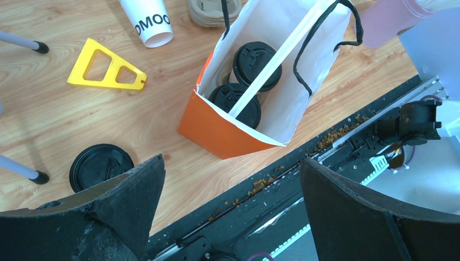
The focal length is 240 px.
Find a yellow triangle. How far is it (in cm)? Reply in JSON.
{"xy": [93, 47], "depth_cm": 43.7}
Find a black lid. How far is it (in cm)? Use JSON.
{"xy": [102, 161], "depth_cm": 38.2}
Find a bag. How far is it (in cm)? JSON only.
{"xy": [275, 22], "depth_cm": 37.4}
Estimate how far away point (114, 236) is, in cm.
8.5
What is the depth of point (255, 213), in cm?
48.4
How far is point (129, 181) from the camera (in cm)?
9.8
